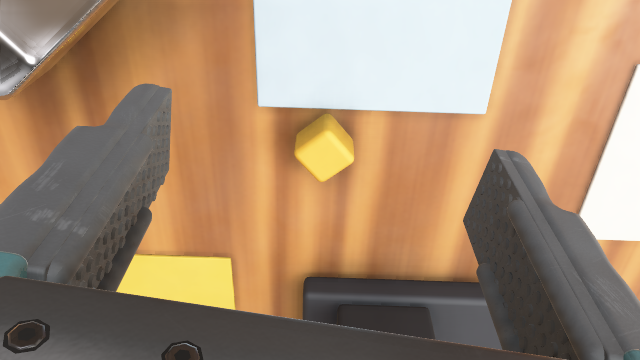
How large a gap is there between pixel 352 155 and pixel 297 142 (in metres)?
0.034

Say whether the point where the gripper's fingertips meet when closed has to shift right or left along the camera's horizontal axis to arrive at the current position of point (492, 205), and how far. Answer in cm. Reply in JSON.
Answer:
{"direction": "right", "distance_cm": 4.7}

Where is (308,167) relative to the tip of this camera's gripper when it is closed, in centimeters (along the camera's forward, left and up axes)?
(14.7, 0.9, 0.1)

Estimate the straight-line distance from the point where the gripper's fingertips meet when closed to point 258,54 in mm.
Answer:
155

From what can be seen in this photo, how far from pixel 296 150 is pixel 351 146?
0.034 meters

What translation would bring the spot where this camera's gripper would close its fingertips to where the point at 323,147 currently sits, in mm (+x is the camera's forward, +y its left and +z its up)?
(139, 0, 12)

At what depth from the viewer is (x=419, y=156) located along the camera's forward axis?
32.7cm

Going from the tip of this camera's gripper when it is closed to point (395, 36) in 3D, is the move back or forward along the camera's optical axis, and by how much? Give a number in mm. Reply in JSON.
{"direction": "forward", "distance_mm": 128}

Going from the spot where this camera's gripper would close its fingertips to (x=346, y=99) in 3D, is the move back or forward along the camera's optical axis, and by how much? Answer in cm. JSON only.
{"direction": "forward", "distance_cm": 15.0}

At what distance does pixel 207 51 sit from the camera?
291 mm

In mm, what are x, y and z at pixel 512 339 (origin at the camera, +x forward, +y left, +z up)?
(117, -45, -37)

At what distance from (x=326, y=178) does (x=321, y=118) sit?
0.037 metres

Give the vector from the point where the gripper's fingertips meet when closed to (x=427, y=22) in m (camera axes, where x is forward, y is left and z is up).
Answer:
(0.123, -0.057, 0.080)

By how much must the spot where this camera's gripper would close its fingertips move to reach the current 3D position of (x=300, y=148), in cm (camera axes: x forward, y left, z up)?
(14.2, 1.4, 1.2)

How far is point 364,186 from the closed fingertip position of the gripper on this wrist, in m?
0.190

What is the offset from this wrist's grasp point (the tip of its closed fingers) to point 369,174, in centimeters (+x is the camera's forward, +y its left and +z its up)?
(18.2, -3.1, -0.3)

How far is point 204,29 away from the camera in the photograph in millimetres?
284

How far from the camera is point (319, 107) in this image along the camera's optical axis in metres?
0.306

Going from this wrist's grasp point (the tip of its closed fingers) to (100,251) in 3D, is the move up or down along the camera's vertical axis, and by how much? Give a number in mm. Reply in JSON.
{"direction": "down", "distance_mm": 21}

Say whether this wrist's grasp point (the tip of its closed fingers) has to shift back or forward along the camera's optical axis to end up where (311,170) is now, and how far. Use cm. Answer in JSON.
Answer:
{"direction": "forward", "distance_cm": 14.8}
